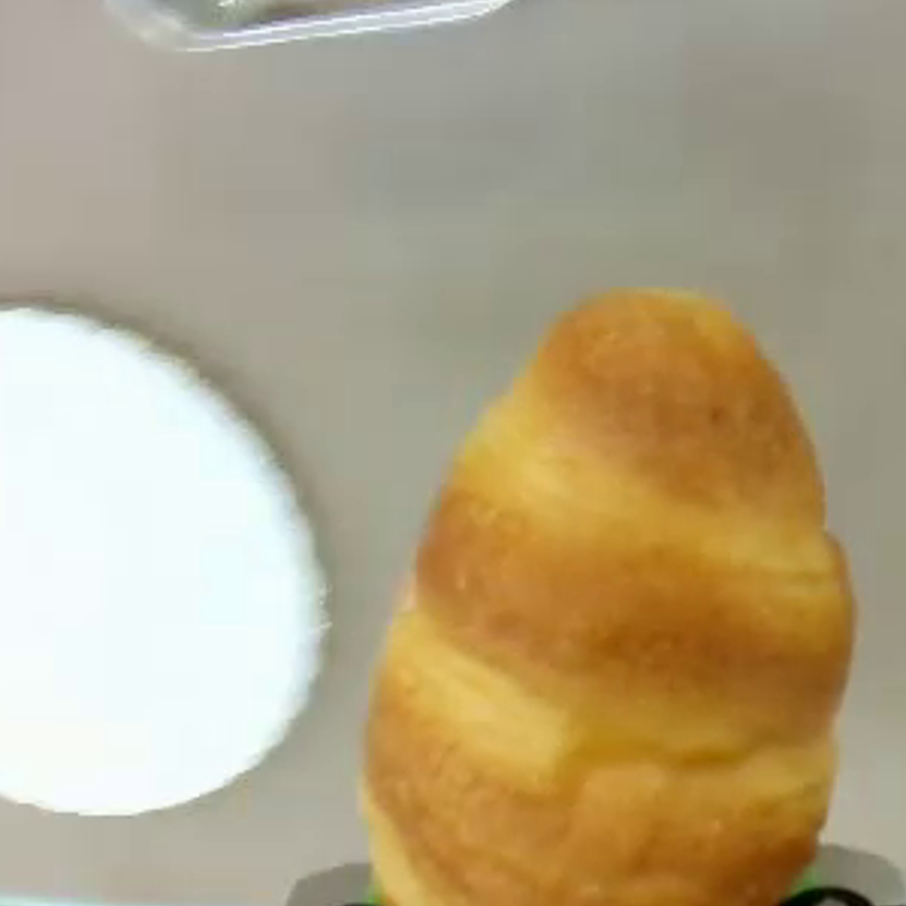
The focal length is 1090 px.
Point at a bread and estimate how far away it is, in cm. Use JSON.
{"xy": [614, 693], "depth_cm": 9.3}
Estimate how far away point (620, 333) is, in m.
0.097
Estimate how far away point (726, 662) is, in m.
0.093
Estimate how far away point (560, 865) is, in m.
0.094
